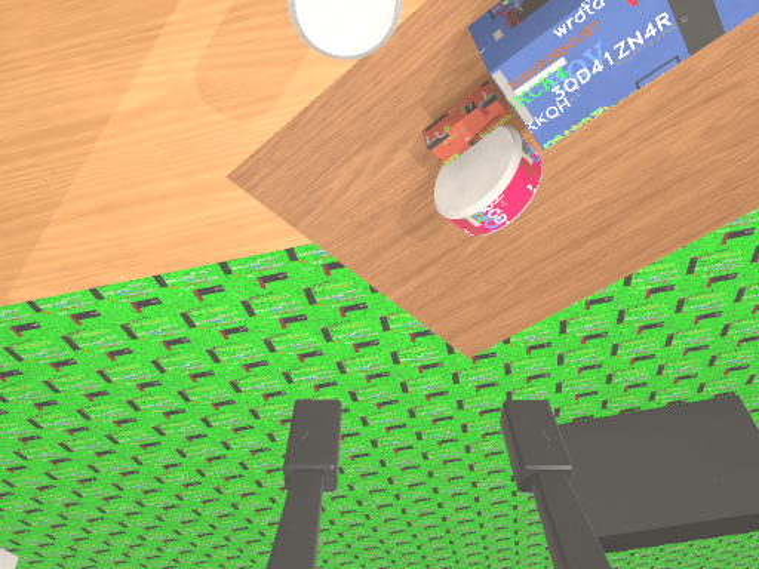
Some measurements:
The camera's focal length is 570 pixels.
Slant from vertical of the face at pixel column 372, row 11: 90°
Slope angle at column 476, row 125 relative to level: 0°
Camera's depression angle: 43°
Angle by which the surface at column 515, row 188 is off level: 30°
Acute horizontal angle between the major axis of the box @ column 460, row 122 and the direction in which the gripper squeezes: 42°
